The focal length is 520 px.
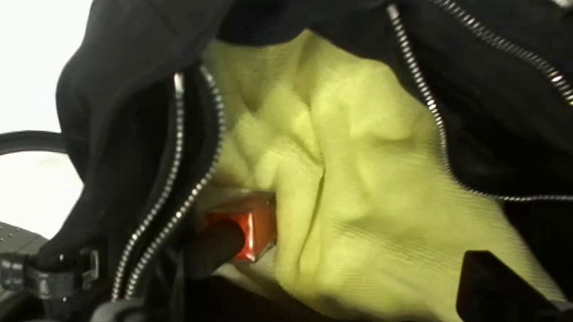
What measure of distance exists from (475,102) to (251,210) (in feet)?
0.34

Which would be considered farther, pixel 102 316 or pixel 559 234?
pixel 559 234

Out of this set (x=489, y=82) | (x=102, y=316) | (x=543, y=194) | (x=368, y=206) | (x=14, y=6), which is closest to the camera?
(x=102, y=316)

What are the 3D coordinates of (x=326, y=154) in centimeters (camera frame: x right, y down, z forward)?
(1.8, -0.3, 25.6)

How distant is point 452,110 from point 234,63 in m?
0.10

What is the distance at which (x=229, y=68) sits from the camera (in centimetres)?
24.3

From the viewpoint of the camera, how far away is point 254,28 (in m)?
0.17

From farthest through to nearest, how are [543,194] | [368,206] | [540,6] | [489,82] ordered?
[368,206]
[543,194]
[489,82]
[540,6]

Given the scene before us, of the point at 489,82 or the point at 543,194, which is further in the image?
the point at 543,194

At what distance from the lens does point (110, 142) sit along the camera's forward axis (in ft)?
0.46

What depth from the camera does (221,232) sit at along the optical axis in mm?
231

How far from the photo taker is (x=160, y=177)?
0.515 ft

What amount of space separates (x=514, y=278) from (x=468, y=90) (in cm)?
8.9

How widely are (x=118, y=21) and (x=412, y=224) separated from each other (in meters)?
0.17

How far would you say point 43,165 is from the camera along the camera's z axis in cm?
31.2

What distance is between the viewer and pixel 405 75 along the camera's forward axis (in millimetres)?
206

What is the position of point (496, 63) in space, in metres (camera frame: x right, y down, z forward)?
(0.072, -0.034, 0.195)

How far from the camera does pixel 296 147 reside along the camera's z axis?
0.827ft

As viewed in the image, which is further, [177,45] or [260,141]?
[260,141]

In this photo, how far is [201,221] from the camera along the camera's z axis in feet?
0.79

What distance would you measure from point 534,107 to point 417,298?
107mm

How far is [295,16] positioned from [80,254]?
0.11 meters

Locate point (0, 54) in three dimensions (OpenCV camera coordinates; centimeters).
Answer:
(-18.2, -6.8, 31.9)
